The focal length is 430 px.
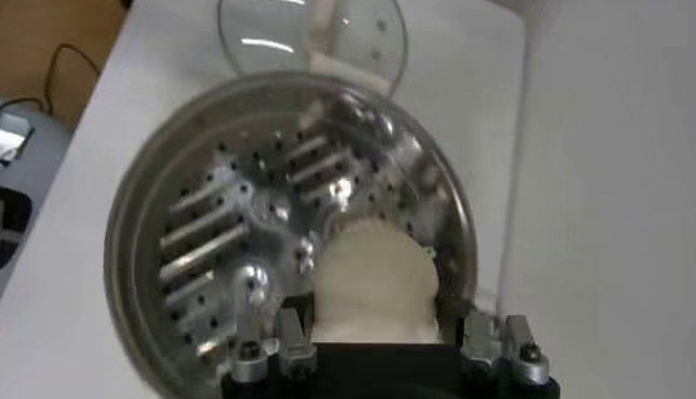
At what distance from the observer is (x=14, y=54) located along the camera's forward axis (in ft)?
3.97

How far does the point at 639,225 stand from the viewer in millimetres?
437

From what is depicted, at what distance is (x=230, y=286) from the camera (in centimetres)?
37.2

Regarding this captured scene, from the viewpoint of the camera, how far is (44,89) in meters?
1.21

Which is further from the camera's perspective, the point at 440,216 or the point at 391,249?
the point at 440,216

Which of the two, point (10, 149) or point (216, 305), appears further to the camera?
point (10, 149)

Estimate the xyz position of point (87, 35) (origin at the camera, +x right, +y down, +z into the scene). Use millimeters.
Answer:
(-776, -489, 1288)

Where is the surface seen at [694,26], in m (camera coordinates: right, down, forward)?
(0.365, -0.183, 0.445)

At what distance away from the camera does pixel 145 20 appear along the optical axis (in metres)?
0.57

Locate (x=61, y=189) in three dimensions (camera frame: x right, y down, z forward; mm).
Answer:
(-329, -12, 496)

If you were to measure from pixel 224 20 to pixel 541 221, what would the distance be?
520 mm

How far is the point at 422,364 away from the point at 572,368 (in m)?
0.40

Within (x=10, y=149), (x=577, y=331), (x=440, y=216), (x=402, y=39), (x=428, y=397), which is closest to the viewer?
(x=428, y=397)

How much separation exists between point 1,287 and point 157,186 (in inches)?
30.03

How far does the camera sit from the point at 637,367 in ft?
1.28

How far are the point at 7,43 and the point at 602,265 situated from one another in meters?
1.53

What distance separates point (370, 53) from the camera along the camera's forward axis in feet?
2.13

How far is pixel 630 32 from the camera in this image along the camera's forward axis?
533mm

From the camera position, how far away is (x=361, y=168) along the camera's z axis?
429 millimetres

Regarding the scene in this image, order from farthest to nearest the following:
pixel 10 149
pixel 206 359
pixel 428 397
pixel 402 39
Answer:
pixel 10 149, pixel 402 39, pixel 206 359, pixel 428 397

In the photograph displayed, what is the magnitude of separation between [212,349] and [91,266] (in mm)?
223

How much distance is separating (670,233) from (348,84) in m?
0.34

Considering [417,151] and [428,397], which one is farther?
[417,151]
